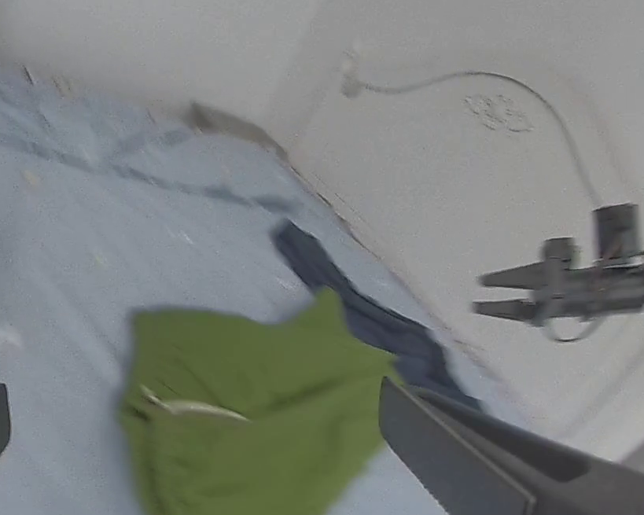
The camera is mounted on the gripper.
1. Please tell me the depth of the point at 207,85 as seen from the camera.
A. 1.83 meters
B. 0.92 meters
C. 3.66 meters
A.
2. Guess how far the point at 42,25 is from the lens.
A. 0.33 meters
B. 1.24 meters
C. 2.42 meters
D. 0.64 meters
B.
3. what is distance of the point at 180,175 to the camera
A. 0.92 meters
B. 1.39 meters
C. 0.60 meters
A.
4. Work out how far the point at 546,340 is from the point at 207,85.
A. 1.73 meters
B. 0.95 meters
A.
5. Seen from the camera, which is farther off, the point at 407,290 or the point at 237,113?
A. the point at 407,290
B. the point at 237,113
B.
6. Of the point at 546,340 and the point at 456,131, which has the smaller depth?
A. the point at 546,340
B. the point at 456,131
A.
7. dist the point at 180,175 to the point at 237,113?
A. 0.59 meters
B. 1.25 meters
B.
